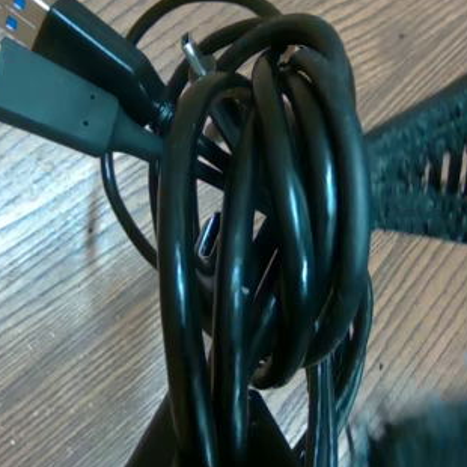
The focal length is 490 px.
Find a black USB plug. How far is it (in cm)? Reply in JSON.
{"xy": [53, 26], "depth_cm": 9.5}
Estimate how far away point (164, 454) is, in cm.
6.6
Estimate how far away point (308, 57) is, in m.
0.091
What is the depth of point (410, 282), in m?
0.334
